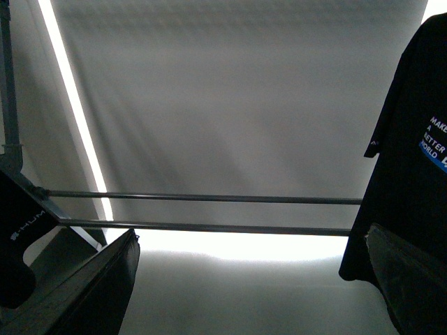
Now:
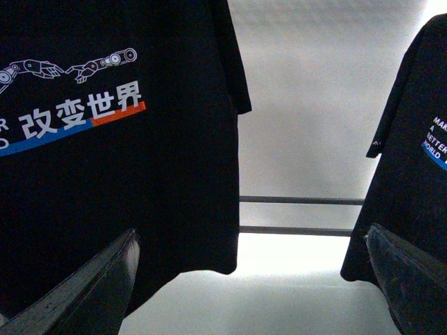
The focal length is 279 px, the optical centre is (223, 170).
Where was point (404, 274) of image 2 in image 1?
on the gripper
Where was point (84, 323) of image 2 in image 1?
on the gripper
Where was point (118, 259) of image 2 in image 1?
on the gripper
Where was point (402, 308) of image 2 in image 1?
on the gripper
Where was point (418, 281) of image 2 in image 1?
on the gripper
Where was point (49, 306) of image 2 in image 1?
on the gripper
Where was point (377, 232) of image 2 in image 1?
on the gripper
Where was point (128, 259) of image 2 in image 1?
on the gripper
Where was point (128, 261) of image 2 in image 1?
on the gripper
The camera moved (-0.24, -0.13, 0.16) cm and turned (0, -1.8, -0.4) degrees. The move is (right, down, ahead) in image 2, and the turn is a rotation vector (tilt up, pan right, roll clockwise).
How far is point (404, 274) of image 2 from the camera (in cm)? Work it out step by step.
Match in image 1: it moves with the camera, so can't triangulate
Estimated depth ~ 8.2 cm
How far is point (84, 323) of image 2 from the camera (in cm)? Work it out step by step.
Match in image 1: it moves with the camera, so can't triangulate
Estimated depth ~ 6.9 cm
